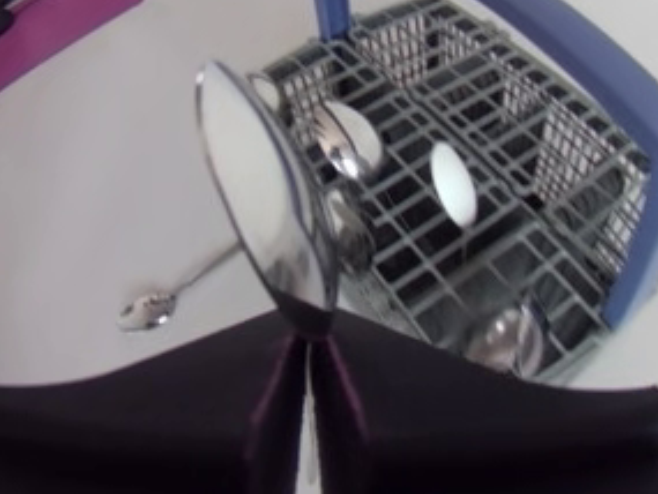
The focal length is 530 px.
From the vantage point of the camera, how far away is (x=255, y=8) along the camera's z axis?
530mm

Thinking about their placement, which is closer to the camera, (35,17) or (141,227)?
(141,227)

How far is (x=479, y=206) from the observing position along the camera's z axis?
0.218m

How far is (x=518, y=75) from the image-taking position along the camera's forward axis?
25.3cm

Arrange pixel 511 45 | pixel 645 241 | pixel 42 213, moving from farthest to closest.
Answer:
pixel 42 213 → pixel 511 45 → pixel 645 241

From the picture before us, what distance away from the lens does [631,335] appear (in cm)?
29.0

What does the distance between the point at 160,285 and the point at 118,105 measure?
0.220 m

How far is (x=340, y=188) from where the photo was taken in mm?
229

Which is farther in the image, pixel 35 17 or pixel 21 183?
pixel 35 17

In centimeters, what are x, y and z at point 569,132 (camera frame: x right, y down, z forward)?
(11.6, -5.2, 23.0)

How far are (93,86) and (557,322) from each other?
1.664ft

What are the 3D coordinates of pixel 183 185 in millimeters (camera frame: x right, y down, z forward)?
(-117, -48, 410)

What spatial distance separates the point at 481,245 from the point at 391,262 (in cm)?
3.8

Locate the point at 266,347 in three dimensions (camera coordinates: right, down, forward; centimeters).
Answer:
(-0.9, 1.4, 7.3)

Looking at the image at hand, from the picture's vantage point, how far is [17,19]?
0.642 m

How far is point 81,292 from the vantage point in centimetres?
37.3

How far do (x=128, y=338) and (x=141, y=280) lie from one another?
0.150ft

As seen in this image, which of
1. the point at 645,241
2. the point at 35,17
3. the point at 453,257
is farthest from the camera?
the point at 35,17

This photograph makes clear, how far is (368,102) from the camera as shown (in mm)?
265

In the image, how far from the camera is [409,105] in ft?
0.828

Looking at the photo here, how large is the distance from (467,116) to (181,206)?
24.2 centimetres

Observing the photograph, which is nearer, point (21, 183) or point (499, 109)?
point (499, 109)

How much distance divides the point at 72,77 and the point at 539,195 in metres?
0.519
